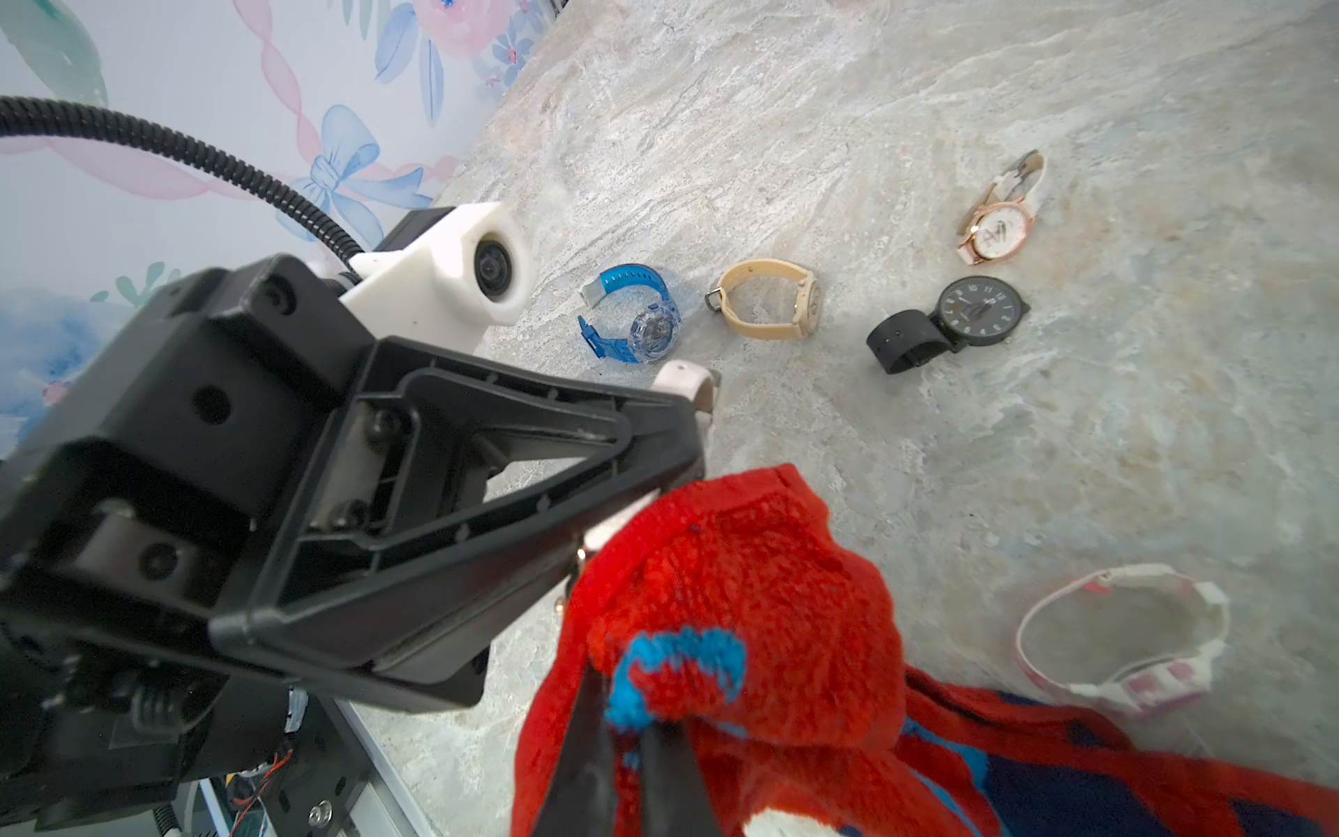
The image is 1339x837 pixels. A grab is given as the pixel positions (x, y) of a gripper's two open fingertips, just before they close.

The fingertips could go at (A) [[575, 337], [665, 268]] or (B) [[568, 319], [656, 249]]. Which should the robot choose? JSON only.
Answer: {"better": "A", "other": "slips"}

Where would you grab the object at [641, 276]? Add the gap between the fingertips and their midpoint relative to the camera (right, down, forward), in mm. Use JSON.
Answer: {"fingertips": [[581, 352], [680, 282]], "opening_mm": 90, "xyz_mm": [-8, -71, 358]}

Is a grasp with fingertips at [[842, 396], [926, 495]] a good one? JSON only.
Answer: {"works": false, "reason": "misses"}

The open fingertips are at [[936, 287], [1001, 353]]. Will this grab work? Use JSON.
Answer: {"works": true}

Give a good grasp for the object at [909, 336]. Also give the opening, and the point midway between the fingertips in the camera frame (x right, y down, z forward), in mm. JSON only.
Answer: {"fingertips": [[870, 376], [1010, 276]], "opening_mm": 90, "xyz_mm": [170, -48, 266]}

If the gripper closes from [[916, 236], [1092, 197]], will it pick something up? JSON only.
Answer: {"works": true}

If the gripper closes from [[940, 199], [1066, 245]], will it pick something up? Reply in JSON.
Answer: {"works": true}

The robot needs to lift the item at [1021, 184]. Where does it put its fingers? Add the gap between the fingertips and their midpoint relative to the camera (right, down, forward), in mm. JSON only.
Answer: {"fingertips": [[954, 204], [1054, 226]], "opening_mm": 53, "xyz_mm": [216, -113, 279]}

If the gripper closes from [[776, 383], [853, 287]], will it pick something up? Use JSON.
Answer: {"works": false, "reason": "slips"}

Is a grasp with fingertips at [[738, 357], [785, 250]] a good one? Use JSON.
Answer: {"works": true}

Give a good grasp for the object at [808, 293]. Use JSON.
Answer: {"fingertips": [[725, 347], [802, 260]]}

